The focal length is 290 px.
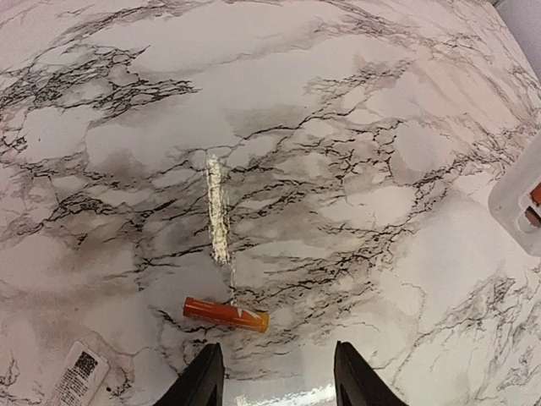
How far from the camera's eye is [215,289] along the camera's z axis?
143 mm

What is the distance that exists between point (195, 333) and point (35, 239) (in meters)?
0.109

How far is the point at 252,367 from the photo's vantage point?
137mm

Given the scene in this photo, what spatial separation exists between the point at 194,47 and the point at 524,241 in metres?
0.237

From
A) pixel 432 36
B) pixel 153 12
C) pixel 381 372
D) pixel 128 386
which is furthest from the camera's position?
pixel 432 36

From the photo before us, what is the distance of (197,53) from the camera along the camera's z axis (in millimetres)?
175

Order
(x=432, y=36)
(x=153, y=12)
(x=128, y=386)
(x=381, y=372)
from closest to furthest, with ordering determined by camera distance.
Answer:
1. (x=128, y=386)
2. (x=381, y=372)
3. (x=153, y=12)
4. (x=432, y=36)

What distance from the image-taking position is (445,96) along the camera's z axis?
223 millimetres

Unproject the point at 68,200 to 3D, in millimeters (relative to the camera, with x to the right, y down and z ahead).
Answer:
(-119, -5, 135)

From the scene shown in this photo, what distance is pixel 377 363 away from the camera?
0.151 metres

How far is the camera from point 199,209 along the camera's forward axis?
151mm

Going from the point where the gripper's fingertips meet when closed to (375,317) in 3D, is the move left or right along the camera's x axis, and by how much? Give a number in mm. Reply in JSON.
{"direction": "right", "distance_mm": 60}

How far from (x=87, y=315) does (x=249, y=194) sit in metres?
0.114

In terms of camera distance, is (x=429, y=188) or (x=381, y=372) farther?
(x=429, y=188)

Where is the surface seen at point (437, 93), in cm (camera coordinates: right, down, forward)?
(15.0, -10.7, 22.1)

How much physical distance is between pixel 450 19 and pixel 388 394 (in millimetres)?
429

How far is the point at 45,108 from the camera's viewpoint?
142 mm

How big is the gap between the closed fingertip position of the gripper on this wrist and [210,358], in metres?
0.026

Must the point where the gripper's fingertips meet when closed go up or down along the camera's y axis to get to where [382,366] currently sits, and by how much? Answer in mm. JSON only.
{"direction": "down", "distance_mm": 45}

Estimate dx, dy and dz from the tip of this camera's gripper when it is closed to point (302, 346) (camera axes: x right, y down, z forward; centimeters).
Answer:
(1.4, 2.3, 5.2)

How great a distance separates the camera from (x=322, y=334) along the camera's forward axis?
0.488 feet

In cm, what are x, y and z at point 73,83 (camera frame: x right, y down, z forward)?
(-14.0, -8.7, 15.1)

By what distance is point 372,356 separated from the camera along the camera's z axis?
15.1 centimetres

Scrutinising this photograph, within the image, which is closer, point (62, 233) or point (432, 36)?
point (62, 233)

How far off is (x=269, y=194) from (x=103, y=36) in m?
0.178

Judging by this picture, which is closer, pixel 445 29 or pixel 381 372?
pixel 381 372

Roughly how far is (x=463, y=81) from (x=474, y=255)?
0.186 m
